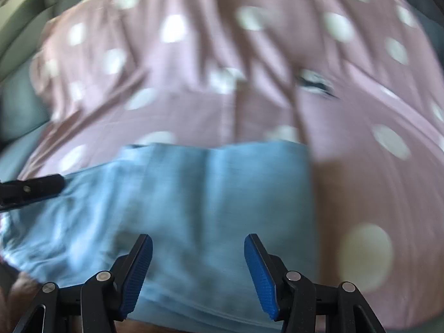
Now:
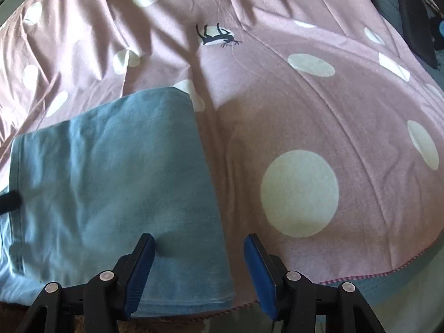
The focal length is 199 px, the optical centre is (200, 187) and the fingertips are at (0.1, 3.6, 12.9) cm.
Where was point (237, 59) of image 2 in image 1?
[334, 117]
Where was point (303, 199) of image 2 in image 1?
[367, 264]
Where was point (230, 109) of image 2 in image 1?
[328, 171]
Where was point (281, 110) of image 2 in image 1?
[366, 185]
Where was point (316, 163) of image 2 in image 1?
[382, 238]
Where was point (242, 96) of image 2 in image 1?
[339, 162]
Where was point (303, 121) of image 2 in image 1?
[379, 199]
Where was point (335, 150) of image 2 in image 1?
[396, 230]
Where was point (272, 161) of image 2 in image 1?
[354, 229]
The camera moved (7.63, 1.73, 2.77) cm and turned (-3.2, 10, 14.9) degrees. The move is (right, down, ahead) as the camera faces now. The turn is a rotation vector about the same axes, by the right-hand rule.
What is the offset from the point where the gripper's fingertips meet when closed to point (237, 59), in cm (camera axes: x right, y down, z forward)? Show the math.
Same point in image 1: (334, 117)
Lens distortion: too large to triangulate
Depth by eye ≈ 23.5 cm
Right of the camera ≈ 5.3 cm
Down from the camera ≈ -18.1 cm
From the fingertips = (right, down, depth) - fingertips = (5.3, -18.1, 23.5) - (0.1, 3.6, 12.9) = (5.2, -21.7, 10.6) cm
Between the fingers? no
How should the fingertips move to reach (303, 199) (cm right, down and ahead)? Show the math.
Same point in image 1: (367, 264)
Lens distortion: too large to triangulate
Depth by eye ≈ 14.2 cm
Right of the camera ≈ 8.2 cm
Down from the camera ≈ 1.0 cm
From the fingertips = (right, down, depth) - fingertips = (8.2, 1.0, 14.2) - (0.1, 3.6, 12.9) = (8.1, -2.6, 1.3) cm
Between the fingers? no
